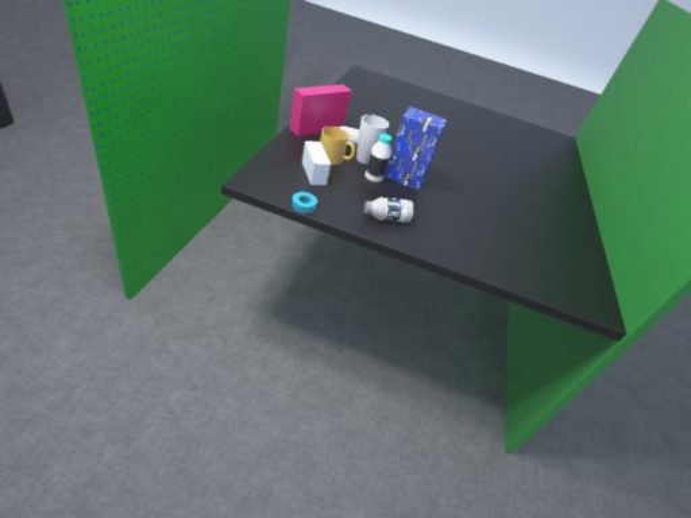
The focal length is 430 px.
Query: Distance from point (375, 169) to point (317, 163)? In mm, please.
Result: 182 millimetres
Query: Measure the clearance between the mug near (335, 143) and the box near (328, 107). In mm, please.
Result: 103 millimetres
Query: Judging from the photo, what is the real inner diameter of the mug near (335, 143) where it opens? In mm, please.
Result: 74 millimetres
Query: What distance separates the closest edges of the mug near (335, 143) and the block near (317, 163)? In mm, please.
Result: 20 millimetres
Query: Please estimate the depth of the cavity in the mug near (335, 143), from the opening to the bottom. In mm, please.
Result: 75 millimetres
